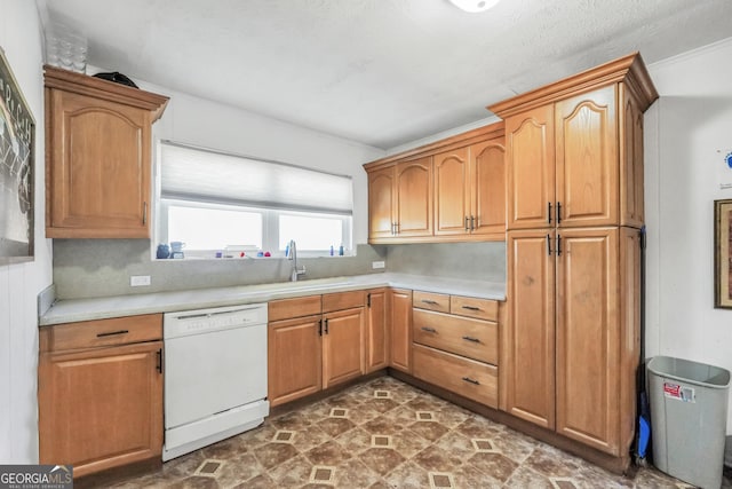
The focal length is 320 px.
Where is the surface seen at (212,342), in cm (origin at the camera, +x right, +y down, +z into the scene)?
(-100, 64, 205)

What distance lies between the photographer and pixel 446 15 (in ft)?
5.49

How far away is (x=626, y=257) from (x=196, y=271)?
2.99 metres

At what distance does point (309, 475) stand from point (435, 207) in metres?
2.36

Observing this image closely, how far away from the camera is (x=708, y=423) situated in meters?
1.70

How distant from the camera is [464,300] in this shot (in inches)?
99.8

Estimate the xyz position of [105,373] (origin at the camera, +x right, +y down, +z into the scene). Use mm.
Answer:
(-1407, 699, 1711)

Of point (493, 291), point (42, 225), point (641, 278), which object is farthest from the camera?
point (493, 291)

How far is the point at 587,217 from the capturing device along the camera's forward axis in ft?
6.21

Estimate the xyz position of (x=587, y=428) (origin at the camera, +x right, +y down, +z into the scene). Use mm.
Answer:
(1328, 1105, 1897)

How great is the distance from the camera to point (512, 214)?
2236 millimetres

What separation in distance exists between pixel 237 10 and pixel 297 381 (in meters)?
2.44

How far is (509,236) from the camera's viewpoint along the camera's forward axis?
226 cm

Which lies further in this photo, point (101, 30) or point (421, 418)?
point (421, 418)

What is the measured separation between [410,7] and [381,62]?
20.2 inches

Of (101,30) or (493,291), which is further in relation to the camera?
(493,291)

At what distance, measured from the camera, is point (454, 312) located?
103 inches

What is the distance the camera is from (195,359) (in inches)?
77.9

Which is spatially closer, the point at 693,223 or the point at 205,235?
the point at 693,223

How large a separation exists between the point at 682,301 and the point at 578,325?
2.42 feet

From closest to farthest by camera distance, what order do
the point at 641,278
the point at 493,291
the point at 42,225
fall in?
the point at 42,225
the point at 641,278
the point at 493,291

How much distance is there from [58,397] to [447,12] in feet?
9.18

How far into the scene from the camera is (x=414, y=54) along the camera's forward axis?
2025 millimetres
